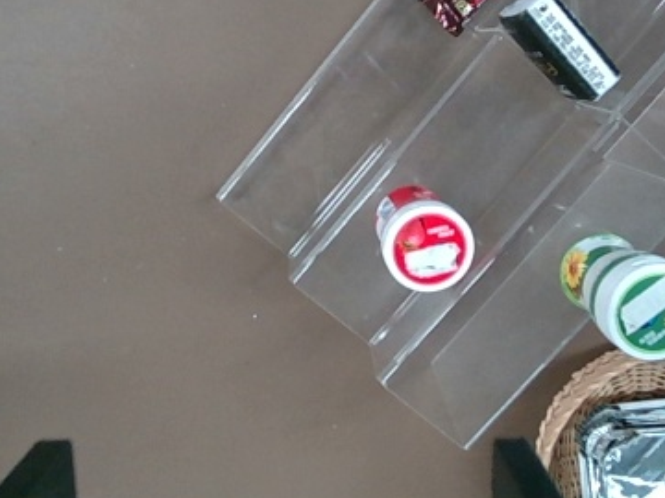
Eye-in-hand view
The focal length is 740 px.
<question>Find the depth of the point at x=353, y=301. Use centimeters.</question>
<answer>60.5 cm</answer>
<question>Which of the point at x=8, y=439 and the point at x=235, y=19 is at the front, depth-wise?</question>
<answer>the point at x=235, y=19</answer>
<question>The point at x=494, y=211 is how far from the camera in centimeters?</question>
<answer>59.9 cm</answer>
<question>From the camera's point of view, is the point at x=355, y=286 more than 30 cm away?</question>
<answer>yes</answer>
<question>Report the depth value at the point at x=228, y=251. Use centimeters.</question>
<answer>60.8 cm</answer>
